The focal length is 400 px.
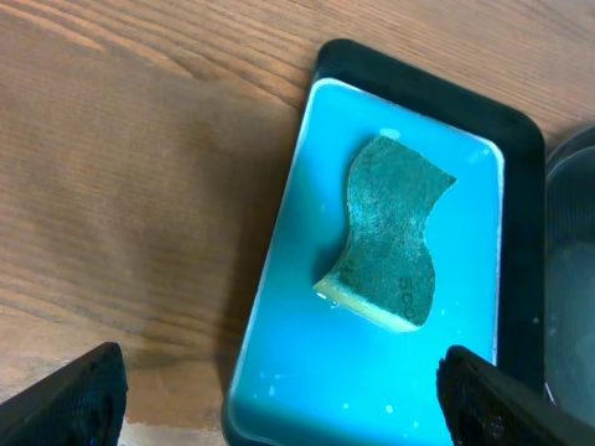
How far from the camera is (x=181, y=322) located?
231mm

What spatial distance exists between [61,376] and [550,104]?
44.2 centimetres

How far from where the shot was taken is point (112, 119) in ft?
0.838

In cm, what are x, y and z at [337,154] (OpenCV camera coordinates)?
(2.9, -5.0, 29.2)

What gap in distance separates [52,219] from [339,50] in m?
0.214

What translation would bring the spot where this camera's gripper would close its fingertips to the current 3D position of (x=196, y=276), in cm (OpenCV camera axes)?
(-5.7, -0.1, 14.7)

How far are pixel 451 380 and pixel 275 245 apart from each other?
0.175 meters

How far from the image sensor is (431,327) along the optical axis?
0.274 m

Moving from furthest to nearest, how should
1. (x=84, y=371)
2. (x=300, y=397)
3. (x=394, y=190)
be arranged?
(x=394, y=190), (x=300, y=397), (x=84, y=371)

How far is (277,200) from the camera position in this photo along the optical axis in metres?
0.273

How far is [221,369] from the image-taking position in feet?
0.755

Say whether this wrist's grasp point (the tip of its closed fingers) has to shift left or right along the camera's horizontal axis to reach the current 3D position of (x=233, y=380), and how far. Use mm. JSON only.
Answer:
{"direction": "left", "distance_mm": 32}

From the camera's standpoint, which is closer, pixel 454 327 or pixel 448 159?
pixel 454 327

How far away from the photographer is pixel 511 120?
12.09 inches

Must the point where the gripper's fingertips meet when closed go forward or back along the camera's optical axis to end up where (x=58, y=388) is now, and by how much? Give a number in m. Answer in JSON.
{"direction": "back", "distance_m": 0.027}

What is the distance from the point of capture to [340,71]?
0.299 meters

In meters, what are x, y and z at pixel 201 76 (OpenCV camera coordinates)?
(-0.069, -0.105, 0.285)

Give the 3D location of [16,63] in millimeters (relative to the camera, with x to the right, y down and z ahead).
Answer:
(-179, -102, 248)

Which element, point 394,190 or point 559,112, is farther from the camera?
point 559,112

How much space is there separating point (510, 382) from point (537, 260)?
240 mm

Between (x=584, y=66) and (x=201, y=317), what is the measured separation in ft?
1.470

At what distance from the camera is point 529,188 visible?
306 millimetres

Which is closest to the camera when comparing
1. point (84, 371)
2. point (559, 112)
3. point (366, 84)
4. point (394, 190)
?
point (84, 371)

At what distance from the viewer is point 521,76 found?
38.3 cm

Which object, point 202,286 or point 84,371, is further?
point 202,286

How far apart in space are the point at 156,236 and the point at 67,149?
7.7 centimetres

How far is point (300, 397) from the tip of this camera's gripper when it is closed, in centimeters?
15.5
